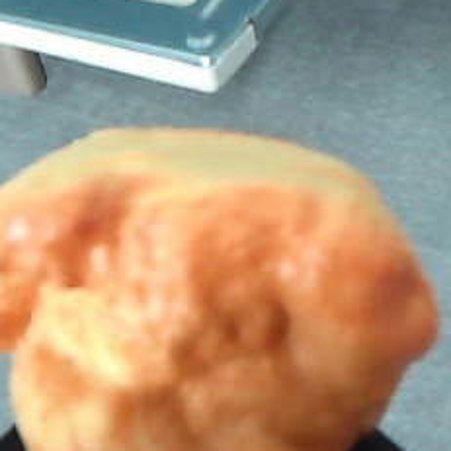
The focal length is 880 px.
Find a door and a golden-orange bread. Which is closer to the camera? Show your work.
Door: pixel (211, 18), depth ≈ 21.3 cm
Golden-orange bread: pixel (202, 332), depth ≈ 8.0 cm
Comparison: 8.0 < 21.3
Closer to the camera: golden-orange bread
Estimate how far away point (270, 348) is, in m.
0.082
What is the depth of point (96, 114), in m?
0.368
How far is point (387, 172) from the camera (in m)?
0.301
